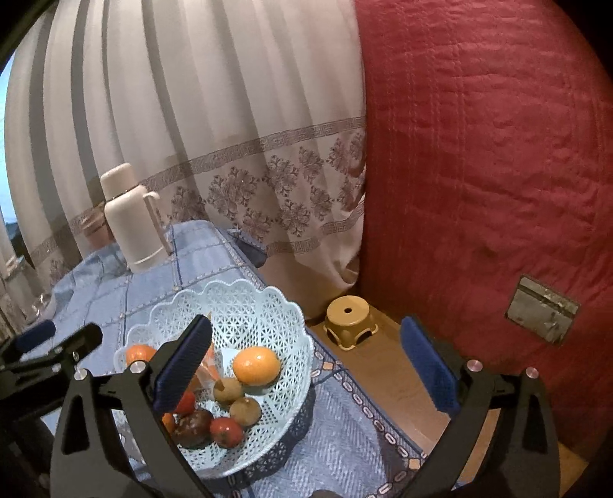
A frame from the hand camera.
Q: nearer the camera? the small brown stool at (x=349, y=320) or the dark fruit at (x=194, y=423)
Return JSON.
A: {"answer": "dark fruit"}
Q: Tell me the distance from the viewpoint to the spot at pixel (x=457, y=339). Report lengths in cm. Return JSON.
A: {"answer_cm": 73.2}
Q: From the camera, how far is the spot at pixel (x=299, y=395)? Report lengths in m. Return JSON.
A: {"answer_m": 0.141}
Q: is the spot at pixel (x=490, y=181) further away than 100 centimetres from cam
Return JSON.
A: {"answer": false}
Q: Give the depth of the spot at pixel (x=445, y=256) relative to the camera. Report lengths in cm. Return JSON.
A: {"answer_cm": 73.7}
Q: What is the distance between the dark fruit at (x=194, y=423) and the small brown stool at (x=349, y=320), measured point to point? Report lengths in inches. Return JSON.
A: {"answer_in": 36.4}
